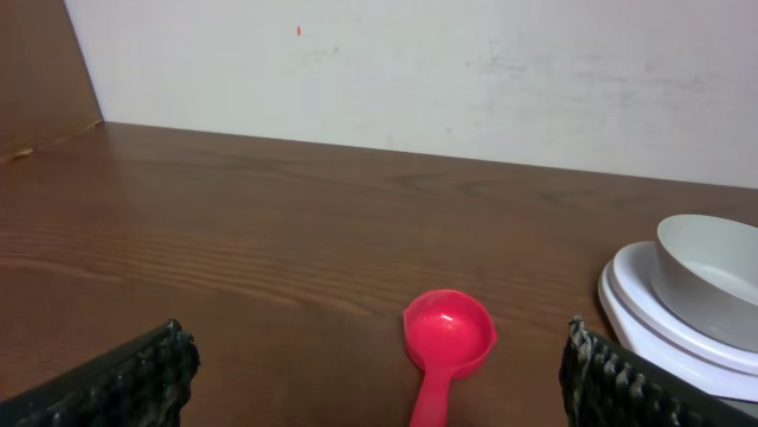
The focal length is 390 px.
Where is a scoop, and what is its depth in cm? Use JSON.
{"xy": [451, 337], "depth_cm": 29.7}
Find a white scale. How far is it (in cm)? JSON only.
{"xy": [717, 367], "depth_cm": 26.7}
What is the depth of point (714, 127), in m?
0.54
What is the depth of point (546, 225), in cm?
45.2
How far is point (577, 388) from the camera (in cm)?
8.9
